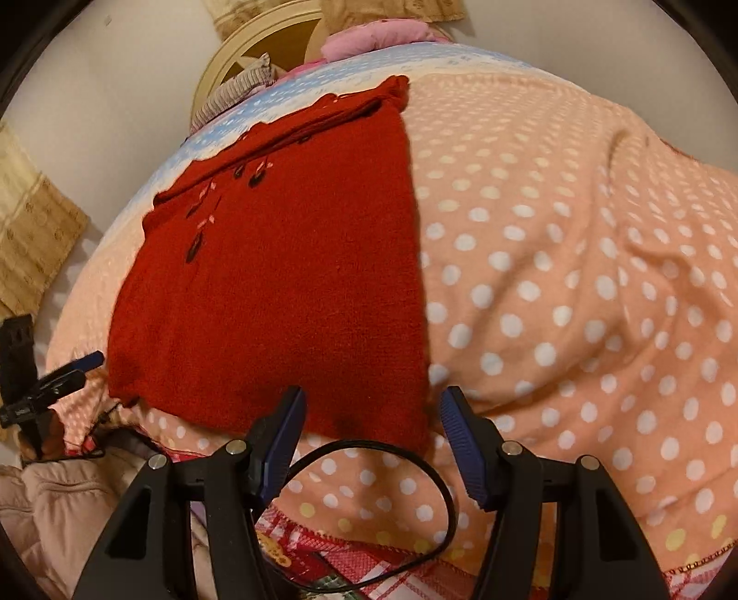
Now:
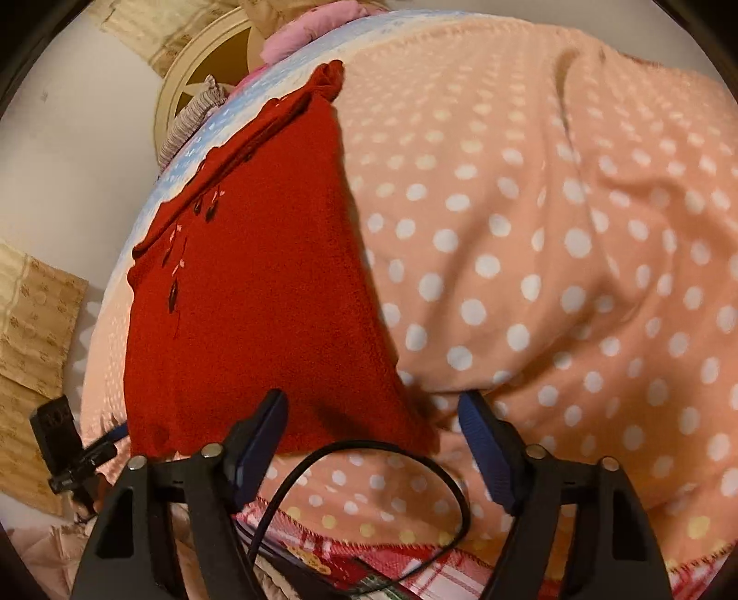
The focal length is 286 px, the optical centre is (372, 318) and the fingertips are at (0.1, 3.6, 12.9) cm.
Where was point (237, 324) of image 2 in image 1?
[262, 291]
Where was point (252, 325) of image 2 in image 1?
[280, 296]
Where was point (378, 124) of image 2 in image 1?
[446, 147]
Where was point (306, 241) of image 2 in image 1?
[359, 231]
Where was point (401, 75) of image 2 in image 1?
[469, 110]
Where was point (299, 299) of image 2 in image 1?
[340, 282]
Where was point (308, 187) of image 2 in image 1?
[370, 183]
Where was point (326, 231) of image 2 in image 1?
[384, 226]
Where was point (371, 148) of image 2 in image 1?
[437, 166]
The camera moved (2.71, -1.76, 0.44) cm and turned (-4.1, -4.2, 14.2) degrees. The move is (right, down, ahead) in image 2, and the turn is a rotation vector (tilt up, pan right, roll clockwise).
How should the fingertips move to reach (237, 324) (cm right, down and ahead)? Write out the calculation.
Same point in image 1: (262, 291)
Lens distortion: too large to triangulate
Depth ≈ 15.2 cm
Right of the camera ≈ -7.8 cm
Down from the camera ≈ 0.3 cm
From the fingertips = (right, down, depth) - fingertips = (-7.8, 0.3, 15.2) - (0.1, 3.6, 12.9) = (-7.9, -3.3, 2.3) cm
If I closed now, would that point be between the fingertips? no
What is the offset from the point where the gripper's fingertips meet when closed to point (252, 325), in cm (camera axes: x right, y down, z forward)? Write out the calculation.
Same point in image 1: (280, 296)
Lens distortion: too large to triangulate
Depth ≈ 14.6 cm
Right of the camera ≈ -6.5 cm
Down from the camera ≈ 0.4 cm
From the fingertips = (right, down, depth) - fingertips = (-6.5, 0.4, 14.6) - (0.1, 3.6, 12.9) = (-6.6, -3.2, 1.7) cm
If I closed now, would that point be between the fingertips? no
